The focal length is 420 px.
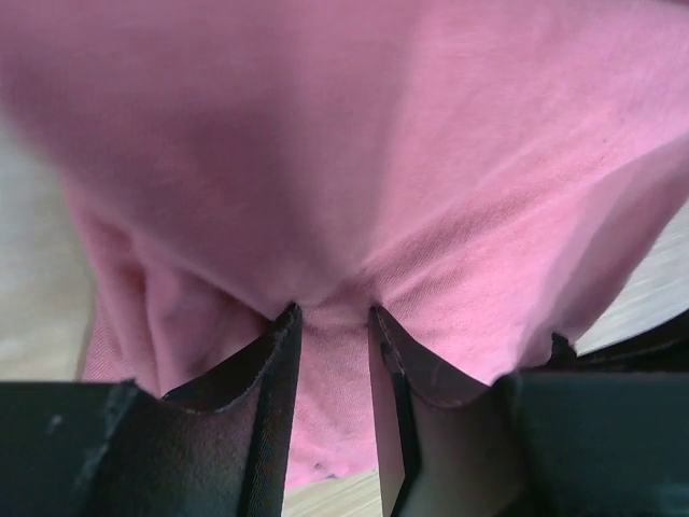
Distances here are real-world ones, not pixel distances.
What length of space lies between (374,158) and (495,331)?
0.12 m

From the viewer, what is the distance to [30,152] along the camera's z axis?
0.287 feet

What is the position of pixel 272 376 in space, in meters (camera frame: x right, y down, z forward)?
(-0.015, 0.023, 0.086)

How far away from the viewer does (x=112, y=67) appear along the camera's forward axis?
8.3 centimetres

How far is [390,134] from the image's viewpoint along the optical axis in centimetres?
11.7

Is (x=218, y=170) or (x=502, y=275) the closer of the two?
(x=218, y=170)

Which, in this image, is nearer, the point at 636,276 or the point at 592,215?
the point at 592,215

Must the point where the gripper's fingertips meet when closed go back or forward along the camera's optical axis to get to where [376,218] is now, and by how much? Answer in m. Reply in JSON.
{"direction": "back", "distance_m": 0.018}

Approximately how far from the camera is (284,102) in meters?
0.10

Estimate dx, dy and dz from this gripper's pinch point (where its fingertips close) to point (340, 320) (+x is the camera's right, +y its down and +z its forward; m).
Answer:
(0.002, 0.004, 0.005)

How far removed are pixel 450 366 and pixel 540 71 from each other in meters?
0.09

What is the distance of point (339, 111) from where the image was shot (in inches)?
4.23

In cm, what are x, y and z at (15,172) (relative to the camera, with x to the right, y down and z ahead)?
(-7.1, -1.9, 9.0)

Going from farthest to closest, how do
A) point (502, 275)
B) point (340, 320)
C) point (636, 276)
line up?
point (636, 276)
point (502, 275)
point (340, 320)

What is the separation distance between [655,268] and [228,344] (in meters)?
0.31

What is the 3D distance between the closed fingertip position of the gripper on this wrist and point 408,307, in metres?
0.03

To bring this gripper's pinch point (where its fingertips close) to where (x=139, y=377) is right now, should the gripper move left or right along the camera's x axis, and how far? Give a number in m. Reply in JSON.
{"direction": "left", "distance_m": 0.062}

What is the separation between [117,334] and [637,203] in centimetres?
22.2

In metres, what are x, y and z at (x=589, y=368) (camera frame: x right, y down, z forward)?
(0.124, 0.055, 0.213)

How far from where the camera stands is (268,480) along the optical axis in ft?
0.26

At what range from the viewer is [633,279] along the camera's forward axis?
295mm

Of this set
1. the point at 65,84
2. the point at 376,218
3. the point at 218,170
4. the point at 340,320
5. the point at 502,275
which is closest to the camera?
the point at 65,84

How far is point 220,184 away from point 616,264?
0.20 metres

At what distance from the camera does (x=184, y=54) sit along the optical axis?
0.09m

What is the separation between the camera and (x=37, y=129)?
0.09 metres

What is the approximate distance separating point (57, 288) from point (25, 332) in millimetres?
17

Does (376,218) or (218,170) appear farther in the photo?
(376,218)
